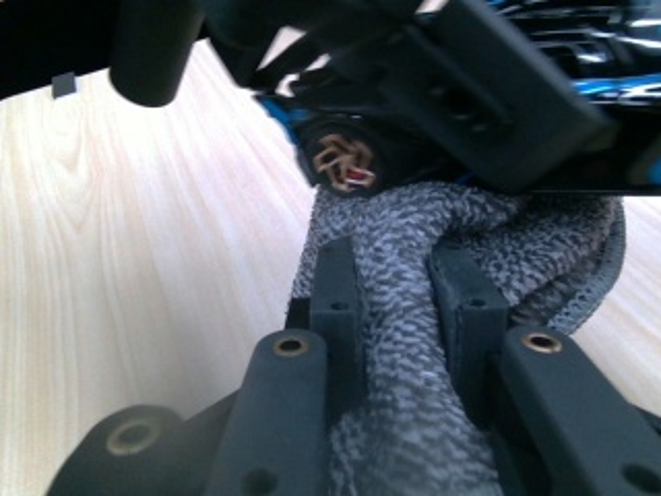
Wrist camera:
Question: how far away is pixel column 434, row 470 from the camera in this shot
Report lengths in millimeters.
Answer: It's about 64 mm away.

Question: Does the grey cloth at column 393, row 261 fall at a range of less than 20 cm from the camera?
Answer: Yes

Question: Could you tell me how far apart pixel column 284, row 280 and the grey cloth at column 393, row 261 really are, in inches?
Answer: The distance is about 6 in.

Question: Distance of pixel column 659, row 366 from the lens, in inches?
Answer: The camera is 7 in from pixel column 659, row 366.

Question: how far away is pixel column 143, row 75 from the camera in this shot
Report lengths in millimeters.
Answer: Close to 146 mm.

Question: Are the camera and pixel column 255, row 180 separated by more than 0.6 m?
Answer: No

